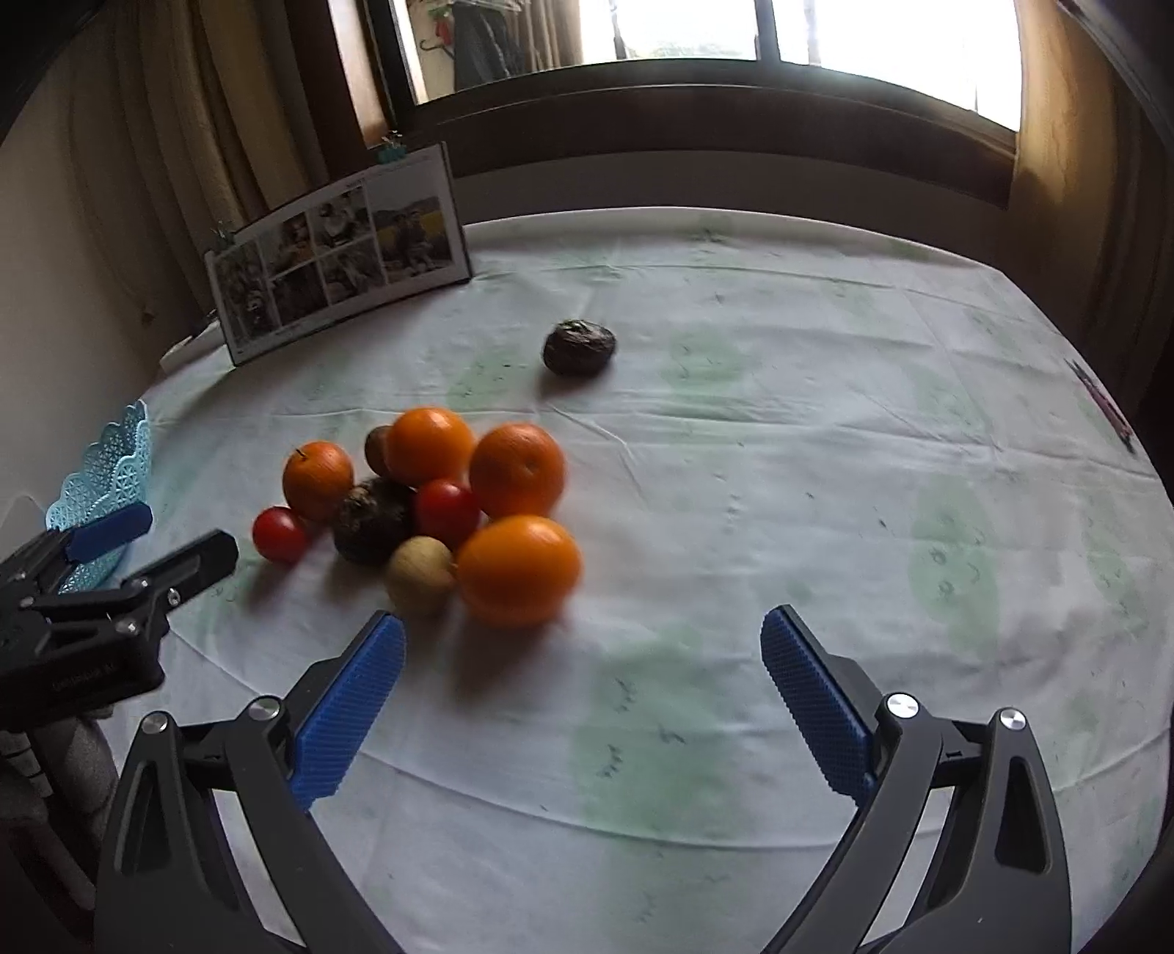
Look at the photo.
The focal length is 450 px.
Query: Suppose the image were accidentally flipped horizontally. Would the big orange at <519, 568> then show up to the left or right of the small red fruit at <279, 534>?
Result: left
Query: Reading across the image the way English is read, which one comes earlier, the big orange at <519, 568> or the small red fruit at <279, 534>?
Result: the small red fruit
Query: Suppose the image were accidentally flipped left-to-right. On which side of centre would the pale green patterned cloth at <845, 425> then be, left or right?
Result: left
